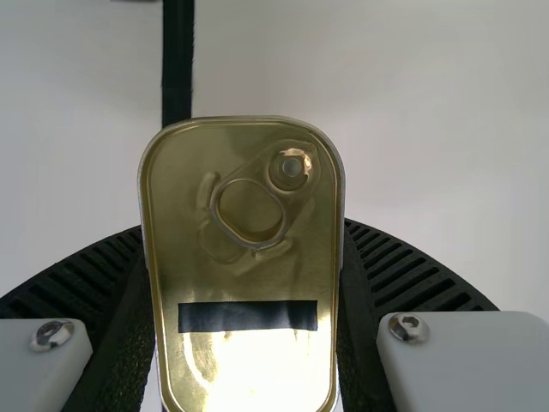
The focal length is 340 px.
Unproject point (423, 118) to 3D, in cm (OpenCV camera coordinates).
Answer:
(9.6, -5.6, 21.7)

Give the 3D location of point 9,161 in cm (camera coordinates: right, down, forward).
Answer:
(-16.9, -2.8, 21.2)

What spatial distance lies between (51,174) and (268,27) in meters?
0.17

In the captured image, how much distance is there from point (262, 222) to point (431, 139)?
0.17 metres

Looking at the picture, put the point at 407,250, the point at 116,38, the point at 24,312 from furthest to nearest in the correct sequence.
the point at 116,38, the point at 407,250, the point at 24,312

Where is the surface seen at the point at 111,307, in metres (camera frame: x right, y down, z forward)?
(-0.037, 0.023, 0.076)

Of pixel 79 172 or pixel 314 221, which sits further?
pixel 79 172

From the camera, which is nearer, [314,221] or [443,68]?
[314,221]

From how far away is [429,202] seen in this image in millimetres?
225

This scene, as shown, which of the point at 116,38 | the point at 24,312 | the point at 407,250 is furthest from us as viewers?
the point at 116,38

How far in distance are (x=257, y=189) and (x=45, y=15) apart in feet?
0.68

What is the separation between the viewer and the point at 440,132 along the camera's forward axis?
0.718 ft

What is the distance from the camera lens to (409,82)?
0.21m

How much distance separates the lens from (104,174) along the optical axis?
21.5 centimetres

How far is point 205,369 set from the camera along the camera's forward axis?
0.309ft

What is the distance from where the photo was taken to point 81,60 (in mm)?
205

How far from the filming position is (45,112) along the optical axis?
0.683ft

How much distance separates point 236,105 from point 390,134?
0.331 feet

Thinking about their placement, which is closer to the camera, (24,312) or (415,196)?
(24,312)

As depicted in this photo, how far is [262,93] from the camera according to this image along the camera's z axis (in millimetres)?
211

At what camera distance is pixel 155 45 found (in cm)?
20.5

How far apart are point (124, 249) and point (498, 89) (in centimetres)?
24.0

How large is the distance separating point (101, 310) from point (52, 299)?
1.2 cm
